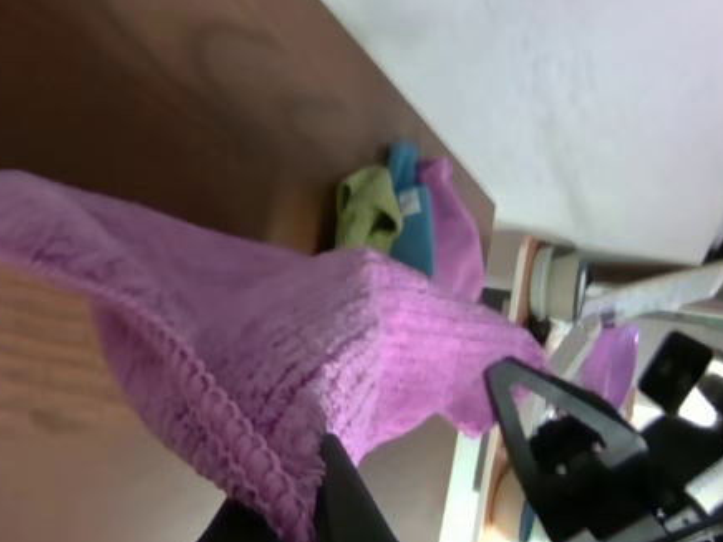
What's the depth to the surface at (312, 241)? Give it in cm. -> 49.2
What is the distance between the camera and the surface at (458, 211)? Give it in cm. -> 62.4
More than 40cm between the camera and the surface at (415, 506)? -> yes
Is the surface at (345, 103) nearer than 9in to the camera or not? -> no
